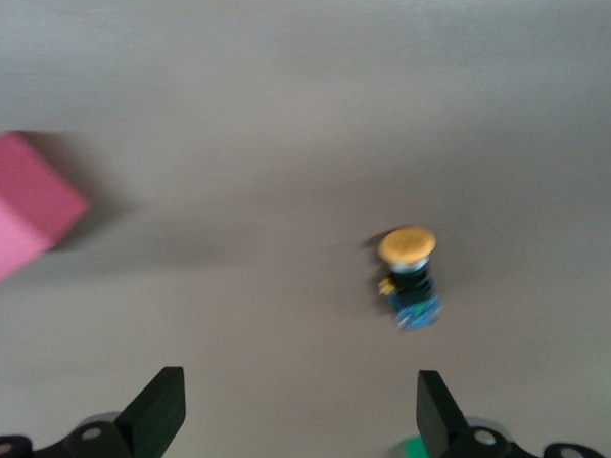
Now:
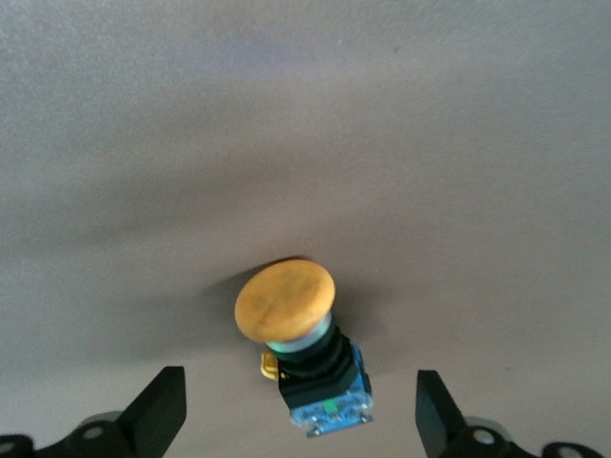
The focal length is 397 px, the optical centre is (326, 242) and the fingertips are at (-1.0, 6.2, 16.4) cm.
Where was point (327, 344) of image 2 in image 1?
[422, 271]
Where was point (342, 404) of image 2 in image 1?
[425, 309]
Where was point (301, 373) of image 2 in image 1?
[408, 286]
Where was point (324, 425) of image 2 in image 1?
[411, 323]
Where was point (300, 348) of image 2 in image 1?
[409, 271]
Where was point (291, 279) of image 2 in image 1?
[410, 236]
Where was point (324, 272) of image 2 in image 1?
[427, 234]
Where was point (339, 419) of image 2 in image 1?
[420, 319]
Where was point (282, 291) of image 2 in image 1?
[407, 240]
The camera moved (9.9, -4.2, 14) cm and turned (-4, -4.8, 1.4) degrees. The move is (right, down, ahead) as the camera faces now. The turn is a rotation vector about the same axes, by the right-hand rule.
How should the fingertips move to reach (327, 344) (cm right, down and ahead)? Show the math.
In image 1: (422, 271)
Lens distortion: small
Without the rotation = (422, 271) rotated by (4, 4.8, -1.4) degrees = (458, 241)
Shift in x = 458 - 327 = 131 px
Pixels from centre = 458 - 326 = 132 px
Depth = (focal length * move right - pixels from centre * move ahead) / shift = (397 * 9.9 - 132 * 14) / 131 = (3930.3 - 1848) / 131 = 2082.3 / 131 = 15.9 cm
Right of the camera = (x - centre x) * depth / focal length = (327 - 326) * 15.9 / 397 = 0.0 cm
Down from the camera = (y - centre y) * depth / focal length = (344 - 242) * 15.9 / 397 = 4.1 cm
Offset = (right, down, depth) - fingertips = (0.0, 4.1, 15.9) - (-1.0, 6.2, 16.4) = (1.0, -2.1, -0.5) cm
Is that point where the fingertips would close? no
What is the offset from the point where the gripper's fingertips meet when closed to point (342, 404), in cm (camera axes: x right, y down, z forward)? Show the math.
In image 1: (425, 309)
Lens distortion: small
Without the rotation = (425, 309) rotated by (4, 4.8, -1.4) degrees = (461, 279)
Shift in y = 279 - 404 = -125 px
Pixels from centre = 279 - 242 = 37 px
Depth = (focal length * move down - pixels from centre * move ahead) / shift = (397 * (-4.2) - 37 * 14) / (-125) = (-1667.4 - 518) / (-125) = -2185.4 / (-125) = 17.5 cm
Right of the camera = (x - centre x) * depth / focal length = (342 - 326) * 17.5 / 397 = 0.7 cm
Down from the camera = (y - centre y) * depth / focal length = (404 - 242) * 17.5 / 397 = 7.1 cm
Offset = (right, down, depth) - fingertips = (0.7, 7.1, 17.5) - (-1.0, 6.2, 16.4) = (1.7, 0.9, 1.1) cm
Is that point where the fingertips would close? maybe
